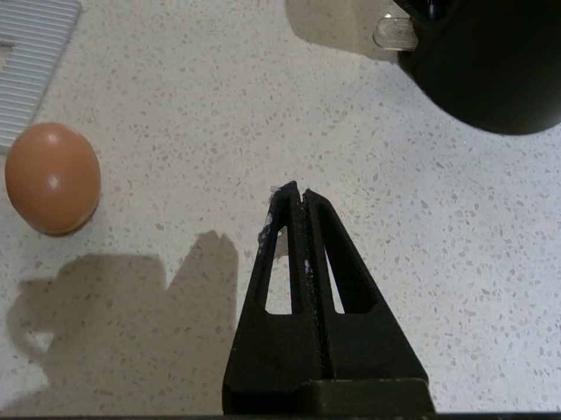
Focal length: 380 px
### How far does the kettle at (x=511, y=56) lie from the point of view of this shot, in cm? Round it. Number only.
21

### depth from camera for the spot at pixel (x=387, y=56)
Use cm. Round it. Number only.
27

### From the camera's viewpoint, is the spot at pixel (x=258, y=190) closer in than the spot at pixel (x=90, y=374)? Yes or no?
No.

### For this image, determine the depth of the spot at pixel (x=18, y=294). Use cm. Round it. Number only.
19

